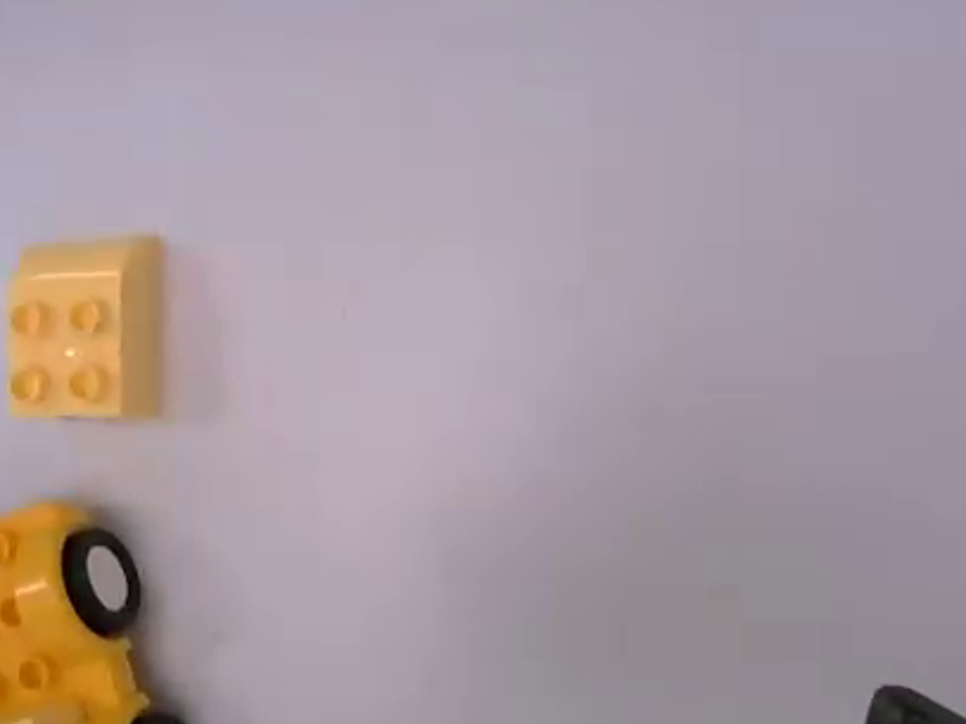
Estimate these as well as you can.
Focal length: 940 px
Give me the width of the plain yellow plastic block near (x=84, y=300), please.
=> approximately 3.6 centimeters
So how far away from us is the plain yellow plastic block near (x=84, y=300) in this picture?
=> approximately 22.8 centimeters
